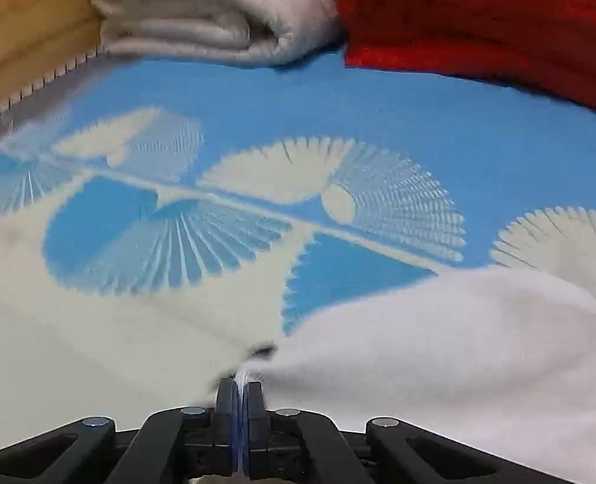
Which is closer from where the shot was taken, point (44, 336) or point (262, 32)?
point (44, 336)

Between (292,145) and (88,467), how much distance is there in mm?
477

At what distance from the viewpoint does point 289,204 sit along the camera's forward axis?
1.408ft

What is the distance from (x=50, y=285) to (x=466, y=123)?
520 millimetres

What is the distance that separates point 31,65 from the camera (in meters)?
0.83

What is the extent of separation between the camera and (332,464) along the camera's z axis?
0.236 ft

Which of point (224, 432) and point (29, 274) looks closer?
point (224, 432)

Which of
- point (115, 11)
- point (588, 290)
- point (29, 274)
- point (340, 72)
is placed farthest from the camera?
point (115, 11)

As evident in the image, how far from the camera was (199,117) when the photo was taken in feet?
1.98

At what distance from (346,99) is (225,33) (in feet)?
0.98

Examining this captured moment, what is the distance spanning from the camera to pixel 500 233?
1.242 ft

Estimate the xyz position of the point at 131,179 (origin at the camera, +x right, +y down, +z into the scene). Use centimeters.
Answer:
(-19.4, -7.7, 49.5)

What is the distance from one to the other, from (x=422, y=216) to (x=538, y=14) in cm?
40.7

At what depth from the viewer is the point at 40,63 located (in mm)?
846

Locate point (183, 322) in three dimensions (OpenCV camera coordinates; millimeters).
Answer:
(-87, 61, 325)

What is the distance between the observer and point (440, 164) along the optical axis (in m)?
0.47

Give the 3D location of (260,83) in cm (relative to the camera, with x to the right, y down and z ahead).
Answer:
(-5.5, -25.4, 68.0)

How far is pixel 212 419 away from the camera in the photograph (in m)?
0.10

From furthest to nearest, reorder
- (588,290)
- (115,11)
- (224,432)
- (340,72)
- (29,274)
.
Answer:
1. (115,11)
2. (340,72)
3. (29,274)
4. (588,290)
5. (224,432)

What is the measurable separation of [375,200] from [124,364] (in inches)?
10.63

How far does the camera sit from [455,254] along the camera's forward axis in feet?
1.19

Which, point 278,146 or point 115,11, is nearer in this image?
point 278,146

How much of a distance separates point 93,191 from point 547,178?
0.52 m
